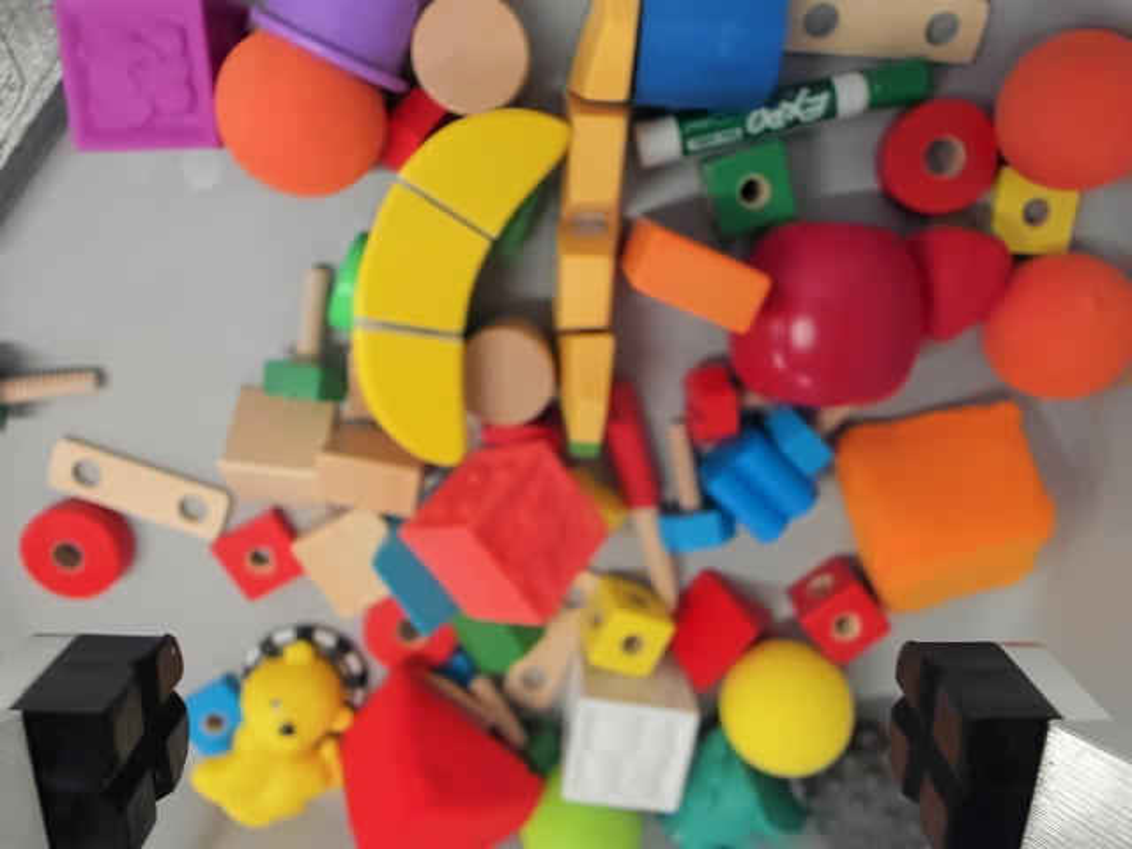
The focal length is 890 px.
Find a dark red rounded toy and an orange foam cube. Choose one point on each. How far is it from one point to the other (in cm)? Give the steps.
Dark red rounded toy: pixel (849, 310), depth ~ 33.5 cm
Orange foam cube: pixel (943, 501), depth ~ 39.5 cm
Gap across the image ~ 9.6 cm
Depth gap = 39.5 - 33.5 = 6.0 cm
Total distance = sqrt(gap across the image**2 + depth gap**2) = sqrt(9.6**2 + 6.0**2) = 11.3 cm
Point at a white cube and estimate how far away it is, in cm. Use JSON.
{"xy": [632, 740], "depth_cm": 41.5}
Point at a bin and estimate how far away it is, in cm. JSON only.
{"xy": [160, 319], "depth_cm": 40.6}
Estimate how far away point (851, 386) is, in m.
0.346
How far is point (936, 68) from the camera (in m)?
0.375
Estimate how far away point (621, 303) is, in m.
0.406
